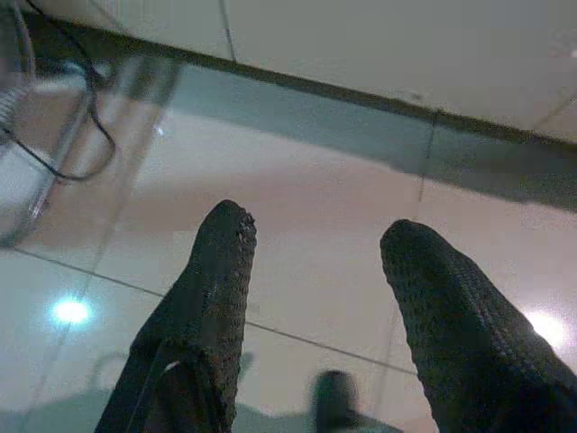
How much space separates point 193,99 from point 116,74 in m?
0.197

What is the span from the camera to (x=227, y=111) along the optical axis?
0.805 m

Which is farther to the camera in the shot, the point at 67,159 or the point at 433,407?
the point at 67,159

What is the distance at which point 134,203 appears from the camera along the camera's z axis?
2.421 ft

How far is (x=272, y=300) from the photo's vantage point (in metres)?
0.666

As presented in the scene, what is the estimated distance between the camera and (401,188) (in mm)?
732

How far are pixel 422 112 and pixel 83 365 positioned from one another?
32.78 inches

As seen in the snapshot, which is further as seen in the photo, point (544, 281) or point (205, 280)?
point (544, 281)

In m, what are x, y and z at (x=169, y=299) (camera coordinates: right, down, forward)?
(-0.022, 0.015, 0.066)

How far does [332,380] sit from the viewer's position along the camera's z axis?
626mm

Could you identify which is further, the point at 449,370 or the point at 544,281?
the point at 544,281

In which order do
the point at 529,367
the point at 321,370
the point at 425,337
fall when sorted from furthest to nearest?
the point at 321,370
the point at 425,337
the point at 529,367

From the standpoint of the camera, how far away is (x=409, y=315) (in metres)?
0.087

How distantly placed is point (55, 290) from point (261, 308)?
39.9 centimetres

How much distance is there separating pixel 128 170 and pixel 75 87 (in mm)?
250

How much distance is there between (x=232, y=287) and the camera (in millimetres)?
75

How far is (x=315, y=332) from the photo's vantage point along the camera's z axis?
64.9cm

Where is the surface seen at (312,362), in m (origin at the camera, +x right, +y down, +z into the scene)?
(0.038, 0.255, 0.637)

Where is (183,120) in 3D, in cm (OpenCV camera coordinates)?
(-23.7, -21.4, 80.0)

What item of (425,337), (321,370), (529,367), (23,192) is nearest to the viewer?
(529,367)

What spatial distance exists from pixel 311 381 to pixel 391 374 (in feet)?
0.459

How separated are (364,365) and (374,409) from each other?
2.80 inches

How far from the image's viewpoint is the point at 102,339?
2.169ft
